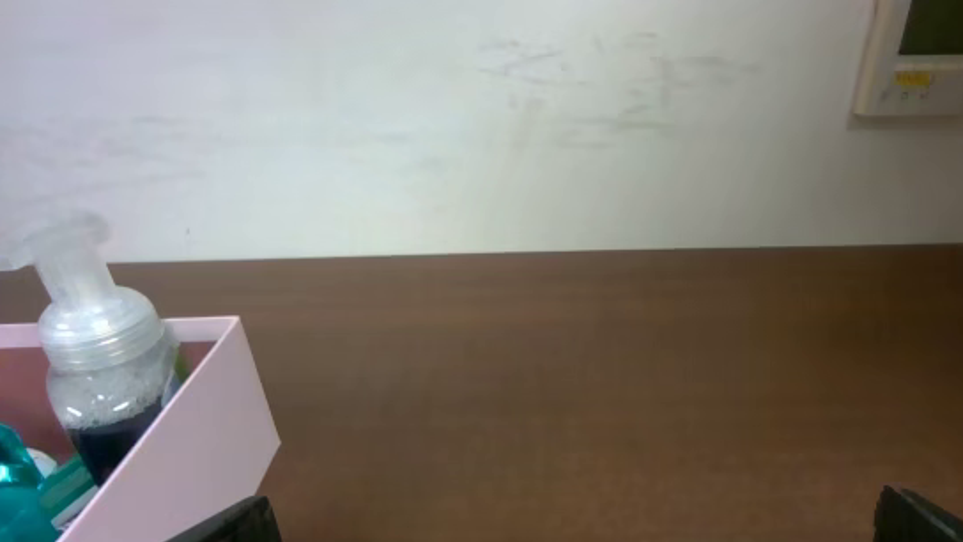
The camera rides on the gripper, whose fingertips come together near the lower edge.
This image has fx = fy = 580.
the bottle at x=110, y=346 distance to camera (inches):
9.8
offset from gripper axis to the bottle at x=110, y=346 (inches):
left by 7.7, down by 1.7
